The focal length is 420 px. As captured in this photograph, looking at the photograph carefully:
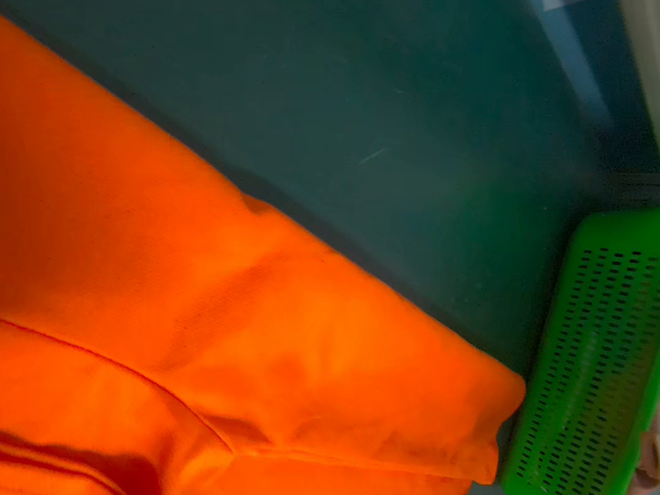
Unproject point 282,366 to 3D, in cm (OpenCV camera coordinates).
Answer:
(-2.1, 4.7, 17.4)

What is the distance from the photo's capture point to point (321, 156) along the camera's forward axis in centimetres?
19.1

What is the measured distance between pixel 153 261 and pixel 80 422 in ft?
0.168

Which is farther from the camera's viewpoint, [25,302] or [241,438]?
[241,438]

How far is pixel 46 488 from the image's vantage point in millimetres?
101

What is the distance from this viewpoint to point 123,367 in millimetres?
119

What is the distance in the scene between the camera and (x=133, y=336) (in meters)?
0.119

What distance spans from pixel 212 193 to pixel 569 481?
494 mm

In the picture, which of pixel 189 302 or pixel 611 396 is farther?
pixel 611 396

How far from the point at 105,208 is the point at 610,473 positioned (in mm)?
514

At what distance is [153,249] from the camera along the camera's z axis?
0.392 feet

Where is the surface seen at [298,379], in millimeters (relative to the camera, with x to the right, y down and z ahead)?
(-15, 56, 187)

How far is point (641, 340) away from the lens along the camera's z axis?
0.464 metres

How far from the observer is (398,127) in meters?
0.235

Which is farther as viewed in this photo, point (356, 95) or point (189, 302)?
point (356, 95)

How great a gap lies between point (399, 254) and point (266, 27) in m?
0.145

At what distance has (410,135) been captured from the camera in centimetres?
24.6

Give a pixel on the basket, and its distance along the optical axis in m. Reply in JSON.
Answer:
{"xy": [608, 358], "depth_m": 0.482}
